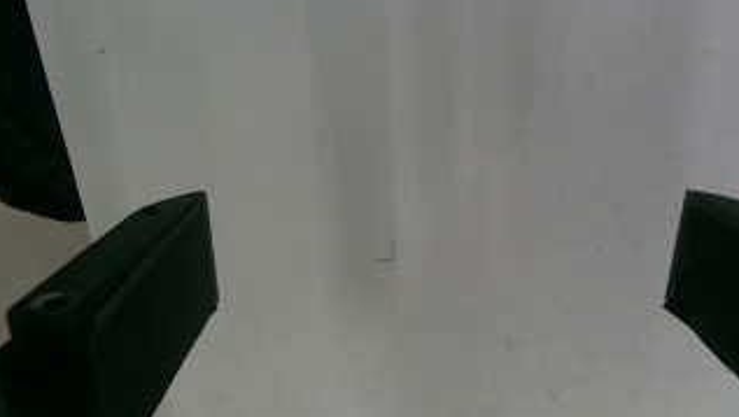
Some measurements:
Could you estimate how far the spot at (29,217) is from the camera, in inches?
about 34 inches
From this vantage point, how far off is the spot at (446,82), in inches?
about 6 inches
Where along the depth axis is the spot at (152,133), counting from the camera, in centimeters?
about 16 centimeters
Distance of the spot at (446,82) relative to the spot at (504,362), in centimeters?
about 10 centimeters
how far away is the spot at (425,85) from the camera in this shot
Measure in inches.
about 6 inches
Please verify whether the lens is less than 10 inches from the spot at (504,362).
yes
